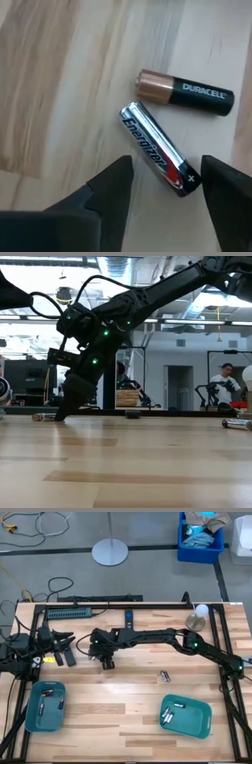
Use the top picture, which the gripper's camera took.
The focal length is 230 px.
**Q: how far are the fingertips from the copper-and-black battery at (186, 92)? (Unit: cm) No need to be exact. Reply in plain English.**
Distance from the fingertips to the copper-and-black battery at (186, 92): 4 cm.

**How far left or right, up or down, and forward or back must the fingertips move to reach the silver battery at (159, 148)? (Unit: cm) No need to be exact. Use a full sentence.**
The TCP reaches the silver battery at (159, 148) after a tool-frame translation of 0 cm left, 1 cm up and 0 cm back.

